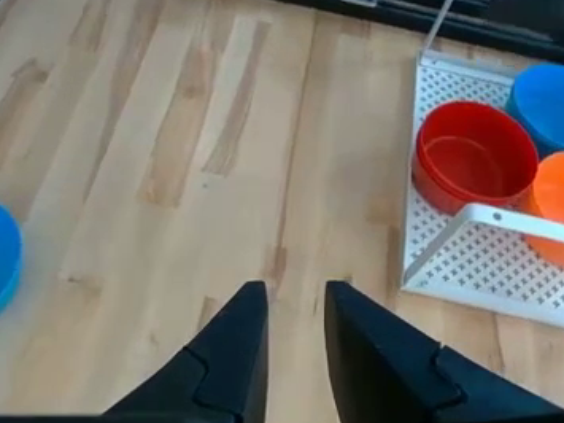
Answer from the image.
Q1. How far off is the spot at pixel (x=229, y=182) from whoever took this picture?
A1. About 20.6 in

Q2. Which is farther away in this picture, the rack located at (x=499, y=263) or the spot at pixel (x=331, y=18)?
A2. The spot at pixel (x=331, y=18)

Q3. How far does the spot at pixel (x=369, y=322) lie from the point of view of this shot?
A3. About 3.4 in

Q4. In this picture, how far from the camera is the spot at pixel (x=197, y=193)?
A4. About 20.0 in

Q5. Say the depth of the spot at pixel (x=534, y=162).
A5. About 20.3 in

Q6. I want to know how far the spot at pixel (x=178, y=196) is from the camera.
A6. About 19.8 in

